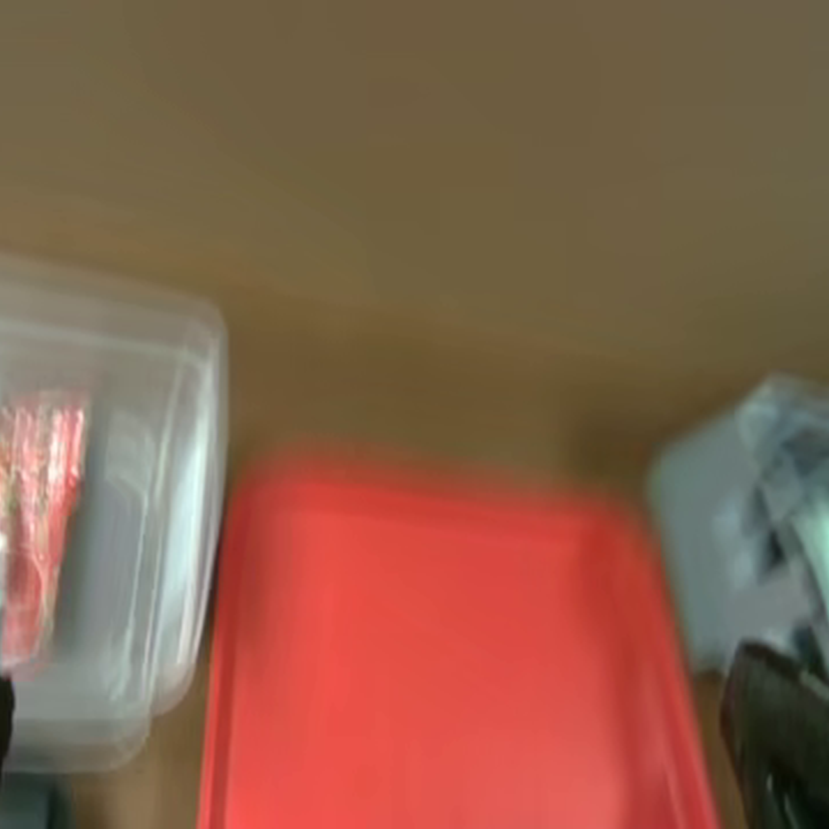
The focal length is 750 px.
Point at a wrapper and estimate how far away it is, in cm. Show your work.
Position in the image: (35, 519)
Opposite edges: (15, 667), (38, 391)
Span in pixels = sqrt((38 - 15)^2 + (667 - 391)^2) = 277 px
Actual span: about 15.0 cm
Distance = focal length * actual span / span in pixels = 750 * 15.0 / 277 = 40.6 cm
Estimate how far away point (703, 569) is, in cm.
51.1
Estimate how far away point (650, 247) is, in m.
0.559
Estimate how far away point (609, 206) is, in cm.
52.6
